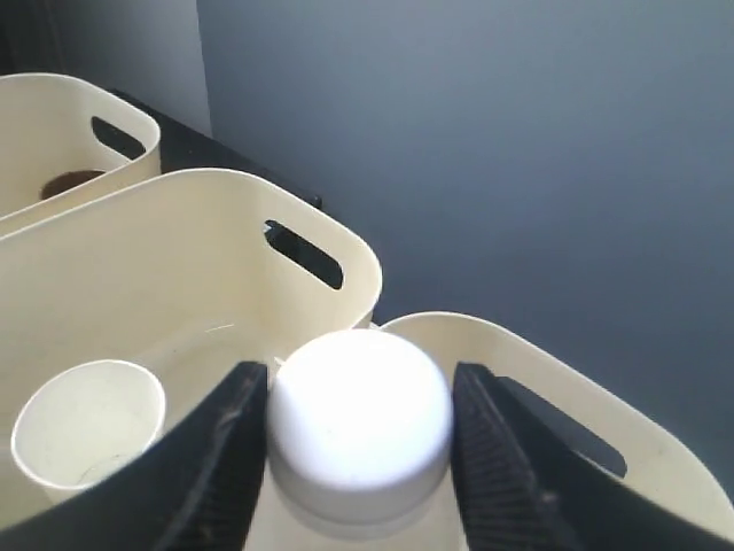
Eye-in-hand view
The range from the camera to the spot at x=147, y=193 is 37.7 cm.
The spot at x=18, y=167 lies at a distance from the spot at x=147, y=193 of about 19.1 cm.
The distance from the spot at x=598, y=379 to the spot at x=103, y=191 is 69.1 cm.
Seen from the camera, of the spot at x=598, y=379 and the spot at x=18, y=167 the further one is the spot at x=598, y=379.
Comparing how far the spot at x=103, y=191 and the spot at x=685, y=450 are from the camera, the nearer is the spot at x=685, y=450.
